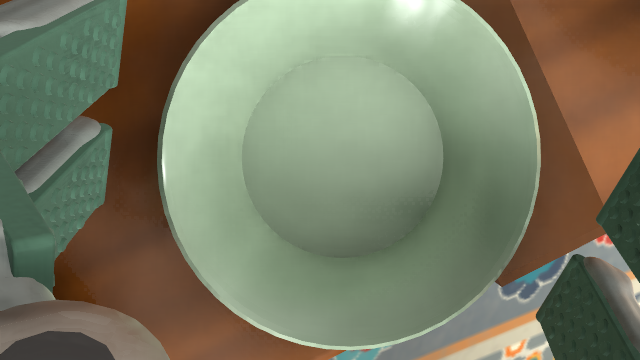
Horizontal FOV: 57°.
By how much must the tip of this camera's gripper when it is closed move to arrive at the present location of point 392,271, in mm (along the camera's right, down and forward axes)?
(11, 25, 27)

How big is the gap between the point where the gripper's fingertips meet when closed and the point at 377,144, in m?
0.03

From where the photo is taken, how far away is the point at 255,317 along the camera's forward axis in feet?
0.46

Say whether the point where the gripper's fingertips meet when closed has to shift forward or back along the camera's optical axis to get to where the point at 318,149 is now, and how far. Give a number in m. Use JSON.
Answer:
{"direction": "forward", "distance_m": 0.030}

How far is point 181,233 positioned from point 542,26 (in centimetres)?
11.1

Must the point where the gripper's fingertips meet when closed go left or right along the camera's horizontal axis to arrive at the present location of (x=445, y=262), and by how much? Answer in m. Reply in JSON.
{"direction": "right", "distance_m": 0.024}

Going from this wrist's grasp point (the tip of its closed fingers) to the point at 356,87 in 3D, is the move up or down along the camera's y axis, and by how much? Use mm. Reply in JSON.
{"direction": "up", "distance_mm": 24}

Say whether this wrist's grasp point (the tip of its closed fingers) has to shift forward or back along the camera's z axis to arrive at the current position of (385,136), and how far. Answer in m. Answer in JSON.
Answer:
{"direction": "forward", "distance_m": 0.030}

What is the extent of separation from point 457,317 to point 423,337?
0.166ft

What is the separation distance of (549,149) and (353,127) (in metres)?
0.06

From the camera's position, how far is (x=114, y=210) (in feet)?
0.53

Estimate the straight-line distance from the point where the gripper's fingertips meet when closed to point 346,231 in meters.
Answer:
0.04

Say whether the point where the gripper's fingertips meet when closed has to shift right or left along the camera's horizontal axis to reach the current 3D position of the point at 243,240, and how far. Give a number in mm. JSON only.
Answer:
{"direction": "left", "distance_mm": 28}

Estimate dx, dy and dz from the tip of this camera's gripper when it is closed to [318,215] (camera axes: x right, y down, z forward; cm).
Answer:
(-0.9, 1.0, 3.1)

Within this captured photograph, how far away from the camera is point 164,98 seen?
0.16m

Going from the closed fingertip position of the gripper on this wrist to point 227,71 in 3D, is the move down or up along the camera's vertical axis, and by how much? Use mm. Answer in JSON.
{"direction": "up", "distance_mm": 26}

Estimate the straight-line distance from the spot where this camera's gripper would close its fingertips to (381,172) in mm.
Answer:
32

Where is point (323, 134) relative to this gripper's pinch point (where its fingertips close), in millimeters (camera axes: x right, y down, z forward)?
(-7, -12, 29)

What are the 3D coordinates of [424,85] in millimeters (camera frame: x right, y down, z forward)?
(28, -25, 156)

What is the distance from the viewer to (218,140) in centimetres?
14.9
